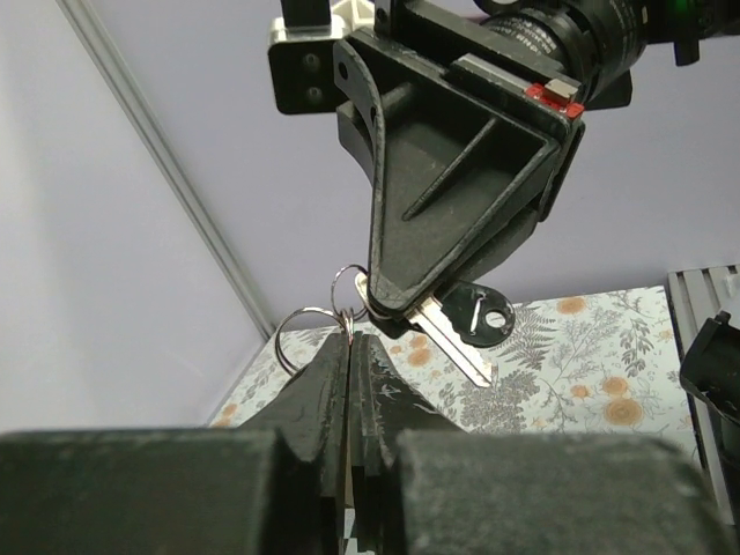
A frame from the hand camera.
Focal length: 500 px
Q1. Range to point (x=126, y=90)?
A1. 813mm

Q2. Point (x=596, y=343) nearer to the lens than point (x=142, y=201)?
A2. yes

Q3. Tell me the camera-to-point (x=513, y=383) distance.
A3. 648mm

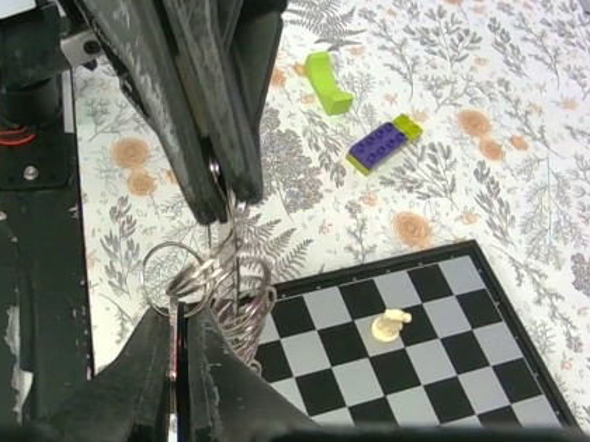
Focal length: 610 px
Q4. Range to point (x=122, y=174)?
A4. 607mm

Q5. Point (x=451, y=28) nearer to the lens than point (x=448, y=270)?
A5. no

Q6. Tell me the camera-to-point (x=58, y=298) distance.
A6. 520mm

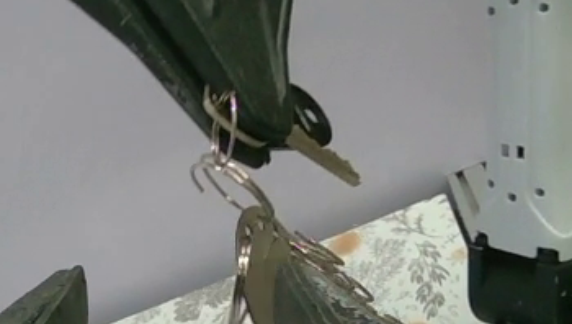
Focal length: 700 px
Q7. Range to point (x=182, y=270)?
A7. 884mm

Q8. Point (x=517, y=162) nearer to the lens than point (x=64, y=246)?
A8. yes

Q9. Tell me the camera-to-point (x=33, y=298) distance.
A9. 110mm

